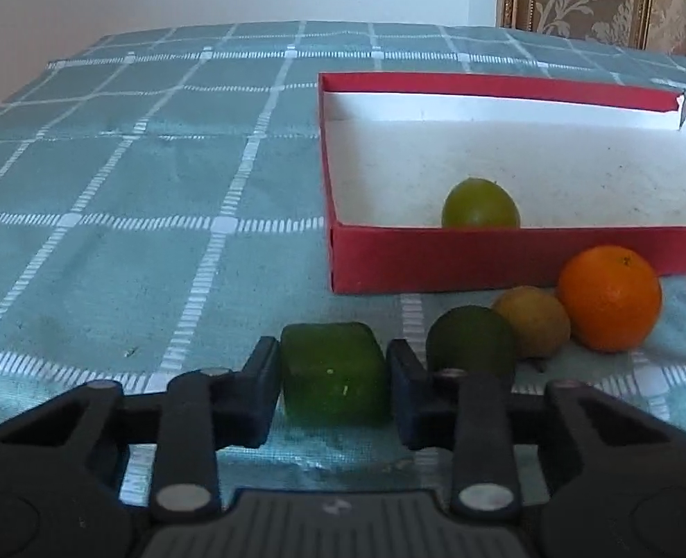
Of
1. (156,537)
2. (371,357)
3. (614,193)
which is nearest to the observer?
(156,537)

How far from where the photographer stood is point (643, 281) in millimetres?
171

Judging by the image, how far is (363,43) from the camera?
53.8cm

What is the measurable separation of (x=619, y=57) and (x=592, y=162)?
1.284 ft

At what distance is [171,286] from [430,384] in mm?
143

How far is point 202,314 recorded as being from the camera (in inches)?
8.03

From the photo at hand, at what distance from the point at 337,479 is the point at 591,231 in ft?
0.44

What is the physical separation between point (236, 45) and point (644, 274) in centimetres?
50.9

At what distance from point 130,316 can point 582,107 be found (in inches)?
13.54

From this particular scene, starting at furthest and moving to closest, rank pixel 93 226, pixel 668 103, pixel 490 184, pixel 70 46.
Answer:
pixel 70 46 > pixel 668 103 > pixel 93 226 > pixel 490 184

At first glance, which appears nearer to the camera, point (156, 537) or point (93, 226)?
point (156, 537)

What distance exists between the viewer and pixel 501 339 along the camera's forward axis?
0.16 m

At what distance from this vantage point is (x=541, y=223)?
25.3 centimetres

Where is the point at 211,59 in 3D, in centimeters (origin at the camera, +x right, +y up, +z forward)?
(-13.6, 22.3, 48.6)

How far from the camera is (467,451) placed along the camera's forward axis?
7.6cm

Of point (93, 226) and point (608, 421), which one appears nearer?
point (608, 421)

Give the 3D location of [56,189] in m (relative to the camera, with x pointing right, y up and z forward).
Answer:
(-0.175, 0.051, 0.278)

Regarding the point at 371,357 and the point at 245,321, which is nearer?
the point at 371,357

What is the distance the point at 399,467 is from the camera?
15.2 centimetres

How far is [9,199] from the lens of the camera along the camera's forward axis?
0.27 meters

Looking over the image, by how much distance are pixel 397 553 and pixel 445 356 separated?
0.11 m

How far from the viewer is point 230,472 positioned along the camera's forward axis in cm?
14.9

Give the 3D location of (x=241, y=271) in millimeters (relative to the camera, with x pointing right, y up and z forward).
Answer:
(-45, 3, 227)
